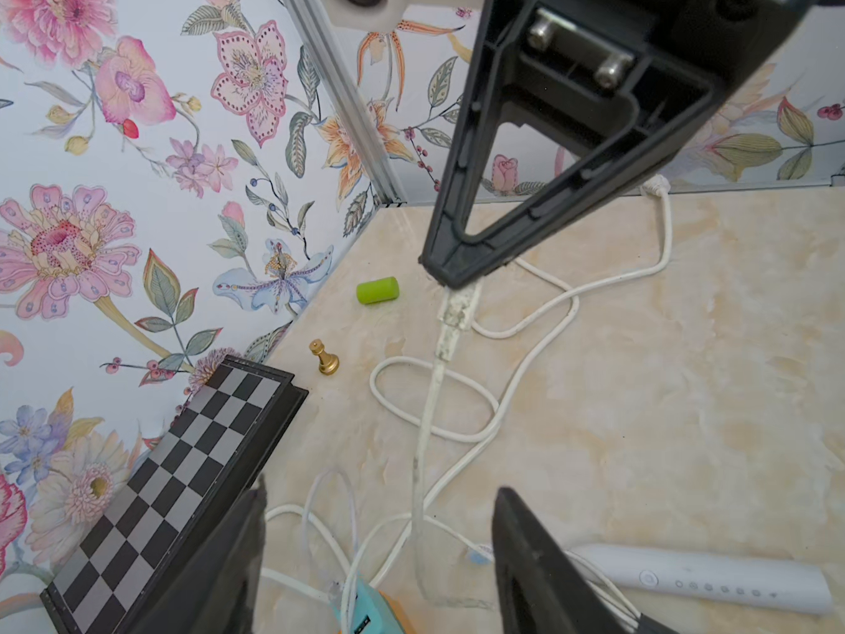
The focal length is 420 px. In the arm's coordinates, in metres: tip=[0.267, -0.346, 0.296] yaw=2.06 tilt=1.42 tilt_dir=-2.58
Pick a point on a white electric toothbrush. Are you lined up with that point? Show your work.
White electric toothbrush: pixel (766, 583)
Spot straight below the gripper: below the image
Gap right in the image ≈ 0.131 m
Gap up in the image ≈ 0.052 m
Image right, in the arm's axes = (cos(yaw), sin(yaw)) = (cos(2.06), sin(2.06)) = (-0.470, 0.883)
Image up, in the arm's axes = (-sin(yaw), cos(yaw)) = (-0.883, -0.470)
Move = gap right · image right + gap up · image up = 0.131 · (-0.470, 0.883) + 0.052 · (-0.883, -0.470) = (-0.107, 0.091) m
Target = tip + move = (0.267, -0.346) + (-0.107, 0.091) = (0.160, -0.255) m
Length of the move = √((-0.107)² + 0.091²) = 0.140 m
Lined up (within 0.02 m)? 0.140 ≥ 0.02, so no
